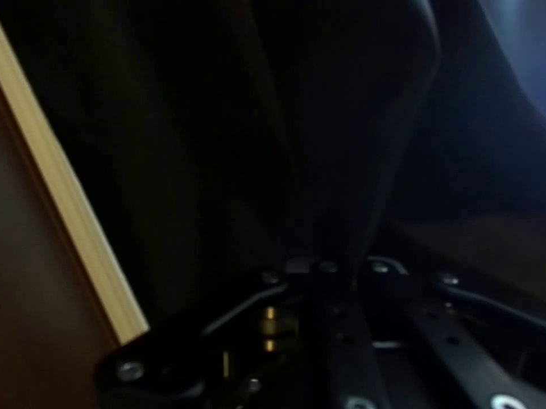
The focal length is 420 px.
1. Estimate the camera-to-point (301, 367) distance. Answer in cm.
8.9 cm.
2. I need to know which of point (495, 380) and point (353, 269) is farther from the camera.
Point (353, 269).
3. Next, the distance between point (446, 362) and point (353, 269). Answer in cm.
5.6 cm.
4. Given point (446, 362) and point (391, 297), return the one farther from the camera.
Point (391, 297).
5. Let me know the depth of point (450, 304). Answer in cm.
11.4 cm.
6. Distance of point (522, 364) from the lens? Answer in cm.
10.5 cm.
